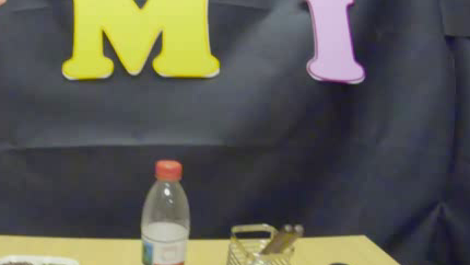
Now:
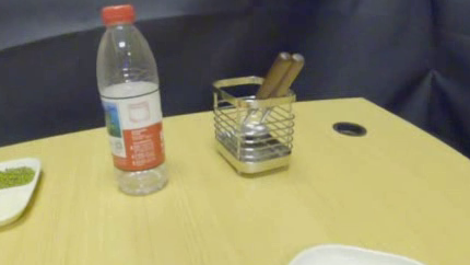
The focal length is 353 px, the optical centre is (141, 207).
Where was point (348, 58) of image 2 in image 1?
[363, 192]
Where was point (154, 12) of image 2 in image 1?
[197, 138]
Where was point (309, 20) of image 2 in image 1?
[334, 153]
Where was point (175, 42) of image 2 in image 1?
[210, 167]
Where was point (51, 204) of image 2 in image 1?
out of view
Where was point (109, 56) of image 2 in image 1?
[155, 200]
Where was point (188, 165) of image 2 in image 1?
out of view
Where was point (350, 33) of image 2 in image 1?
[368, 167]
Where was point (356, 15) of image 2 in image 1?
[377, 150]
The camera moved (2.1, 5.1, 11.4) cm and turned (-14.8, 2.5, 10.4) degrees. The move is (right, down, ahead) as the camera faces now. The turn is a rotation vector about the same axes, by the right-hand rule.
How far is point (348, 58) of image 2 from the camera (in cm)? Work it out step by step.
Match in image 1: (363, 192)
Lens distortion: too large to triangulate
Depth: about 65.7 cm
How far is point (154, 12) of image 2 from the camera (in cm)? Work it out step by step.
Match in image 1: (197, 138)
Lens distortion: too large to triangulate
Depth: about 60.0 cm
